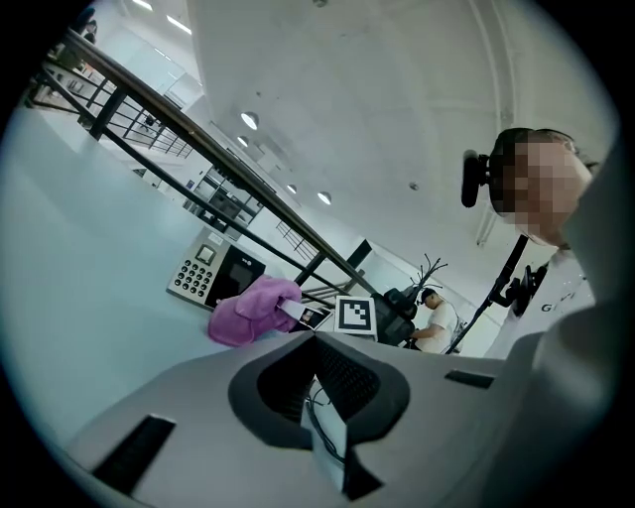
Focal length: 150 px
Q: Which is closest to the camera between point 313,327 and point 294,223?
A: point 313,327
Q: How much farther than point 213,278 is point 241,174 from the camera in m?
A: 0.321
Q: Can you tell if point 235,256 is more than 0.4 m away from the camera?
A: No
